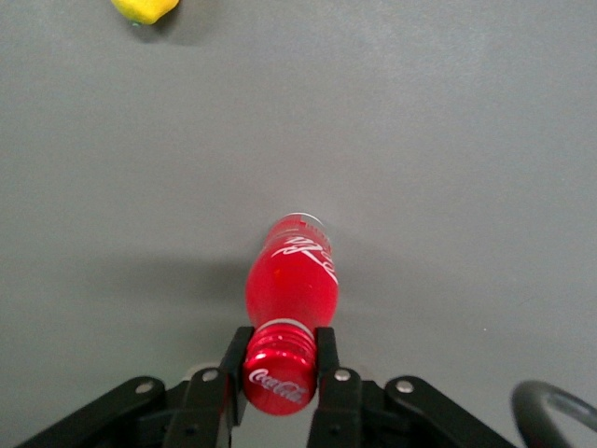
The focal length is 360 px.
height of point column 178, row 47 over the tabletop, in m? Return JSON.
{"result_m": 0.000}
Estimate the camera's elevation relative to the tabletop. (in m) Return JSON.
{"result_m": 0.294}
